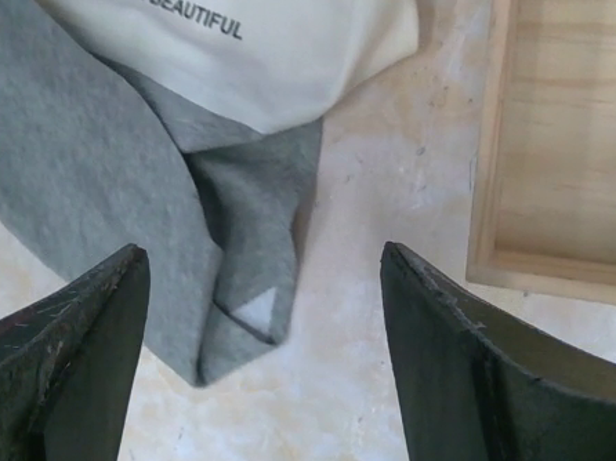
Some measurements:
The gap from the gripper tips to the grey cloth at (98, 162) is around 0.15 meters.
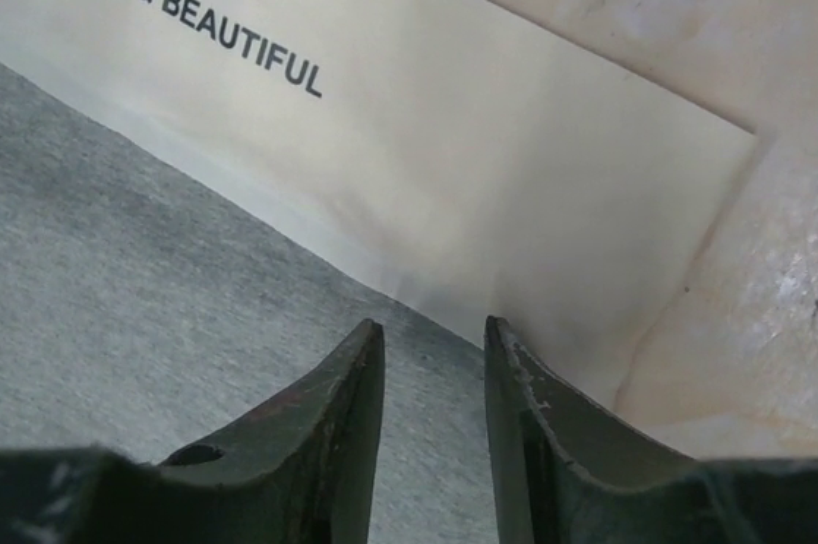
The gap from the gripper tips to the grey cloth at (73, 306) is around 0.13 meters.
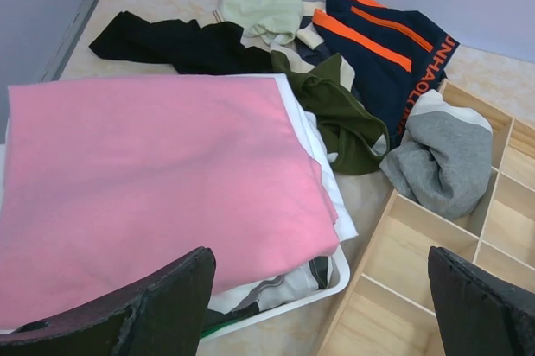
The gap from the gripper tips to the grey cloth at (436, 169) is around 0.31 meters.
